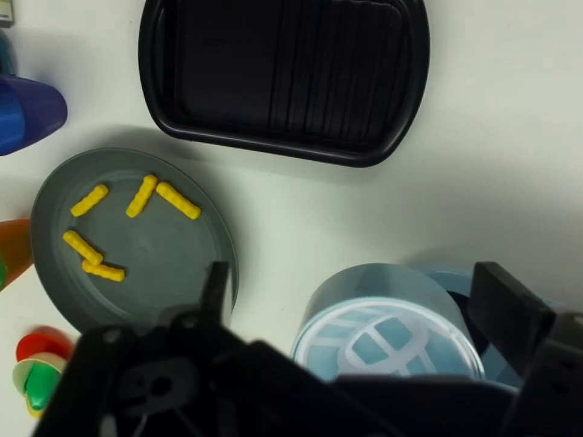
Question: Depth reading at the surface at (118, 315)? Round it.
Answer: approx. 53 centimetres

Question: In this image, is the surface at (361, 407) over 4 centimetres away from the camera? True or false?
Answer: true

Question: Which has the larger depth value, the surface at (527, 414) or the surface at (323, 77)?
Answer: the surface at (323, 77)

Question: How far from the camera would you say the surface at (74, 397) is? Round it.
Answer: approx. 9 centimetres

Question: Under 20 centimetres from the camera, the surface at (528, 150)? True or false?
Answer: false

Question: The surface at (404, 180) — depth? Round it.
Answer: approx. 43 centimetres

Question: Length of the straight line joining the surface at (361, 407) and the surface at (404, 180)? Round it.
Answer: approx. 37 centimetres

